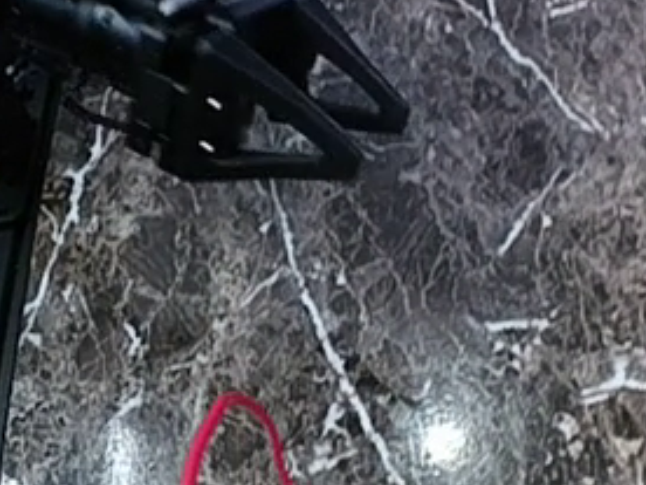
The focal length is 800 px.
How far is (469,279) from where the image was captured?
1.610 feet

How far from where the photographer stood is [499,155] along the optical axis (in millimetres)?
554

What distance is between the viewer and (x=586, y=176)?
52.8 cm

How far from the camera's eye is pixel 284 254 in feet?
1.72

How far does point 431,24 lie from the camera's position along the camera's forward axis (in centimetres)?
66.0

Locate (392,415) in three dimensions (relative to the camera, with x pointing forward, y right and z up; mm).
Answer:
(439, 40, -95)

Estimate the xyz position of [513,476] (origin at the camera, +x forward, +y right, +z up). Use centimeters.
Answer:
(40.6, 10.3, -12.1)

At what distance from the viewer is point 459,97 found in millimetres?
596

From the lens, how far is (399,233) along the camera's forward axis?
20.60 inches

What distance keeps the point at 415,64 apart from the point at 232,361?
11.47 inches

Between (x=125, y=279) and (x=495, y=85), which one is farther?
(x=495, y=85)

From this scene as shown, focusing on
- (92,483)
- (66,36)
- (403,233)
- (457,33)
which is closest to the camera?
(66,36)

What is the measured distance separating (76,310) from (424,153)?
265mm

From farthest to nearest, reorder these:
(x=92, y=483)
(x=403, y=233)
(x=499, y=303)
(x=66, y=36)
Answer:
(x=403, y=233)
(x=499, y=303)
(x=92, y=483)
(x=66, y=36)

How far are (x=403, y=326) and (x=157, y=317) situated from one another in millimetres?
157

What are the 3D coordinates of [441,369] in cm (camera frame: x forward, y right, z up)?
(45.5, 6.9, -7.1)

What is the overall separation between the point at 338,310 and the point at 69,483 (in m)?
0.19

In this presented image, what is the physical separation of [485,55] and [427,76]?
53 millimetres

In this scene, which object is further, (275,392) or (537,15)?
(537,15)

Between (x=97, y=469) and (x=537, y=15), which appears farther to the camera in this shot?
(x=537, y=15)

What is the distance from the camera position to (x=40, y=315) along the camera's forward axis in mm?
518

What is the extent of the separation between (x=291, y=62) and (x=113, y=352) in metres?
0.22

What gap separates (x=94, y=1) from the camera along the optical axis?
1.168 feet
